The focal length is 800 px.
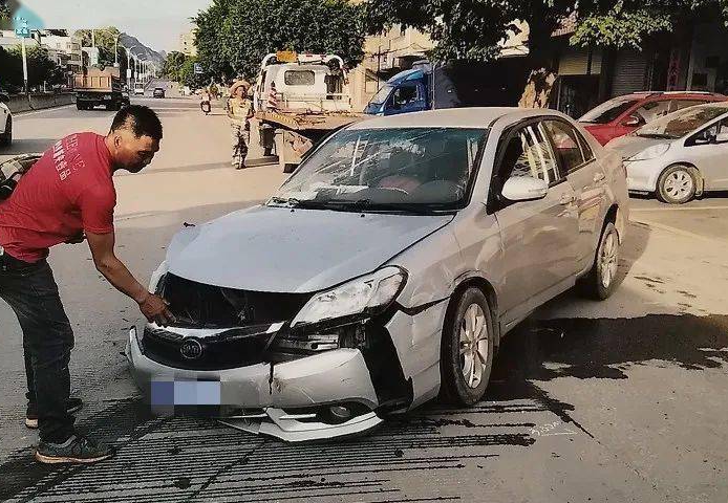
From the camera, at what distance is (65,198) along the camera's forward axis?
3.37m

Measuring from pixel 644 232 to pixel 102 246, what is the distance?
8.01m

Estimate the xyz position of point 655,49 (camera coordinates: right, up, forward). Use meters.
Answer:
(8.38, 5.81, 23.17)

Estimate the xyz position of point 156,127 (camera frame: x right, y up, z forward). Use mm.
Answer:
(-896, 538, 3461)

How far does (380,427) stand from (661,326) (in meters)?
2.98

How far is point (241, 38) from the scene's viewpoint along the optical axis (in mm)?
46497

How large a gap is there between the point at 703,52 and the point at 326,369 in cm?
2117

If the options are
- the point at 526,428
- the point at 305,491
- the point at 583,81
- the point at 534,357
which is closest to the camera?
the point at 305,491

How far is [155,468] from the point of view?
3.57 metres

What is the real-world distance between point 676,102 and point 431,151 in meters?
12.0

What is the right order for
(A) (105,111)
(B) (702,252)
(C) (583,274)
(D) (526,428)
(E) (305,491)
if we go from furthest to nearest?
(A) (105,111) > (B) (702,252) > (C) (583,274) > (D) (526,428) > (E) (305,491)

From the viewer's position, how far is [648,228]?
10171 millimetres

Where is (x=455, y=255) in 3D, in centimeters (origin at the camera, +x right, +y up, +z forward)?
(47, -2, 408)

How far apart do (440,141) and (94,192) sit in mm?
2439

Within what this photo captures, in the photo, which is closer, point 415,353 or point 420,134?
point 415,353

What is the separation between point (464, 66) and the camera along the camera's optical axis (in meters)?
28.0

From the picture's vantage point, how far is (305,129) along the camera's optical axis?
1409cm

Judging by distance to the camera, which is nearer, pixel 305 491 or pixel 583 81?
pixel 305 491

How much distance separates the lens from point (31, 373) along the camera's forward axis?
3.87 meters

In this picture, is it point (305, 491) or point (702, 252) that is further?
point (702, 252)

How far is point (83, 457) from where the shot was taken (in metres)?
3.60

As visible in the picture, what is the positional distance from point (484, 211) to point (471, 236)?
0.28 m

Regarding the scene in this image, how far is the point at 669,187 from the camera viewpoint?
12.6 m
